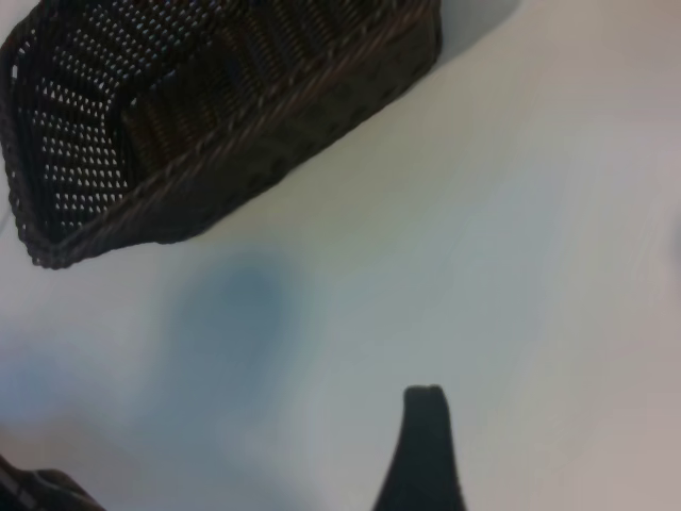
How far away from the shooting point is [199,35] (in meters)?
0.46

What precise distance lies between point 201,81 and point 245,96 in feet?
0.16

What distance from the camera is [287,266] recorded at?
39.5 centimetres

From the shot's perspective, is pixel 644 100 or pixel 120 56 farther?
pixel 120 56

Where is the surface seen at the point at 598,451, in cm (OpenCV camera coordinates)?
(12.8, 10.5, 27.8)

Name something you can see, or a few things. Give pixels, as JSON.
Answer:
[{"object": "basket", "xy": [213, 118]}]

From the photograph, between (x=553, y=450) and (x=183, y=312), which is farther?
(x=183, y=312)

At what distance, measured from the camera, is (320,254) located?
38.6 centimetres

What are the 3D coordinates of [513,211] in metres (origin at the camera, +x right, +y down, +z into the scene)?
(0.103, -0.020, 0.334)

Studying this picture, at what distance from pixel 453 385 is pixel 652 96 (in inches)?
7.97

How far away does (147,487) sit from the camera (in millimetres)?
383

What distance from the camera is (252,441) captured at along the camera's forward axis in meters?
0.36

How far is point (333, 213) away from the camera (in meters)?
0.39

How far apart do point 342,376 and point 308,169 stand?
6.08 inches

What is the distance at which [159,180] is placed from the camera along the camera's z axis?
0.33 m

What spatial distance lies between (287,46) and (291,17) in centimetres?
2.5

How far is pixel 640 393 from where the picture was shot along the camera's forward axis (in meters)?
0.28
